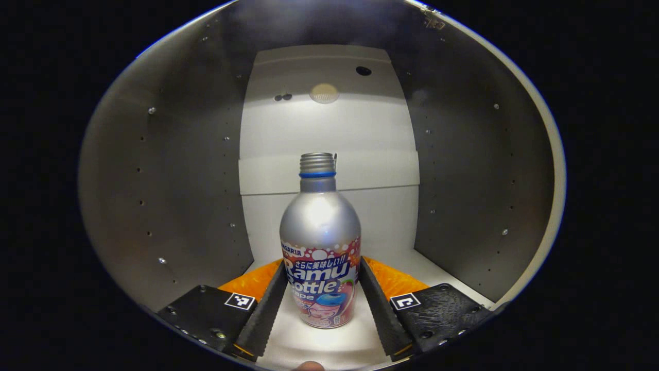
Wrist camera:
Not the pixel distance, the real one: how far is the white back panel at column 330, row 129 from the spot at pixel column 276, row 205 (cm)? 19.1 cm
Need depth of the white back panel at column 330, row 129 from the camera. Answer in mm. 291 mm
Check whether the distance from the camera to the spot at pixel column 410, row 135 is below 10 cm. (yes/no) no
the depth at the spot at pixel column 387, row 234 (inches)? 11.9 in
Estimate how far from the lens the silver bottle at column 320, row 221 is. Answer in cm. 10.4 cm
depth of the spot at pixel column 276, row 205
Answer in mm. 291 mm
